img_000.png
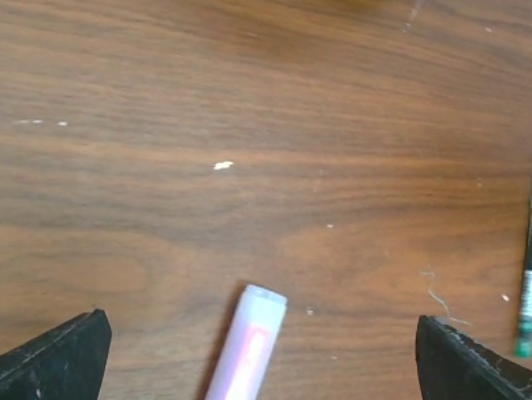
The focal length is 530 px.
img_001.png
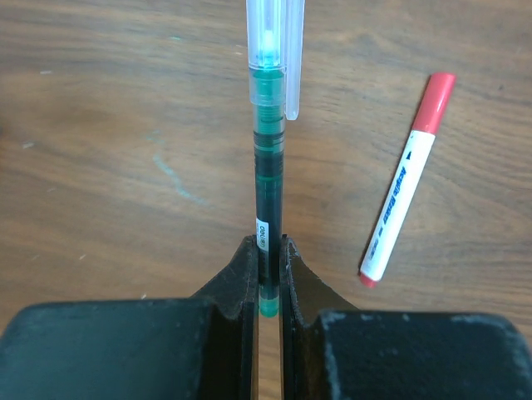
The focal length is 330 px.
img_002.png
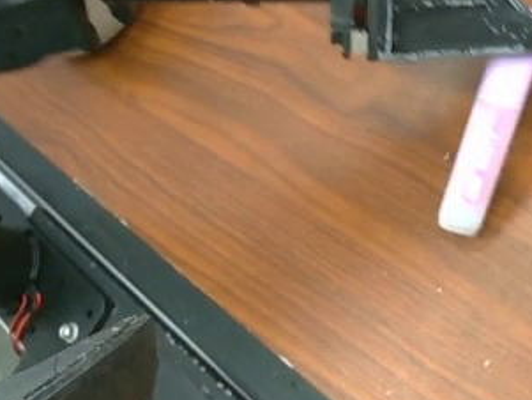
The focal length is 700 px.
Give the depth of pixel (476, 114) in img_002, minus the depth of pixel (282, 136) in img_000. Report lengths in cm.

6.2 cm

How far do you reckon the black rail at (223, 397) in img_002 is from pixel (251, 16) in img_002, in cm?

roughly 26.9 cm

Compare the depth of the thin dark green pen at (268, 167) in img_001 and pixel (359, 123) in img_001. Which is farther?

pixel (359, 123) in img_001

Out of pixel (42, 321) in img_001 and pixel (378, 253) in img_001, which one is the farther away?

pixel (378, 253) in img_001

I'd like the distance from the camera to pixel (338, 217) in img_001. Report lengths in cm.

roughly 19.5 cm

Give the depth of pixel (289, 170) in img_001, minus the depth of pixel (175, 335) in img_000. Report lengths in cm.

-5.3 cm

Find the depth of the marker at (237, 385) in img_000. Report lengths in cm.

roughly 24.0 cm

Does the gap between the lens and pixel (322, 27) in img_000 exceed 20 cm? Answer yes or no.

yes

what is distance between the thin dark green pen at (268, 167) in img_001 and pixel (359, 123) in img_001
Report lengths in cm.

roughly 9.9 cm

